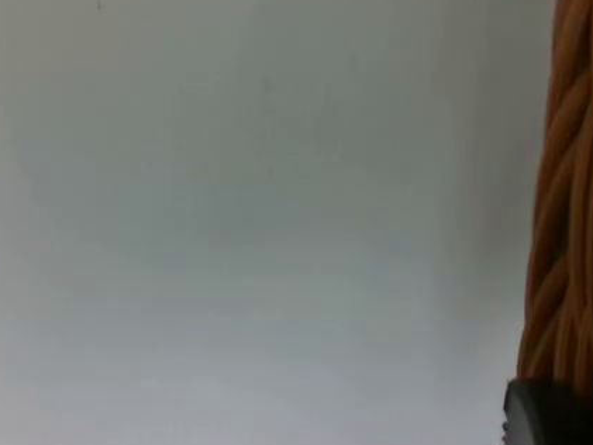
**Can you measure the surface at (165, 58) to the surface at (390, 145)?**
roughly 8.8 cm

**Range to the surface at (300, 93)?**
29.0 cm.

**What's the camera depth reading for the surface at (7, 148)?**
The camera is 25.5 cm from the surface at (7, 148).

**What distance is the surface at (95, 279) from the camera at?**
27.3 cm, roughly.

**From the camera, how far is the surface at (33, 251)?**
The camera is 26.4 cm from the surface at (33, 251).

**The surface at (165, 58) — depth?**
Approximately 26.9 cm.

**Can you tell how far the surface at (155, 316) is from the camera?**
About 28.3 cm.

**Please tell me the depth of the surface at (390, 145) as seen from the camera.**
30.9 cm from the camera.

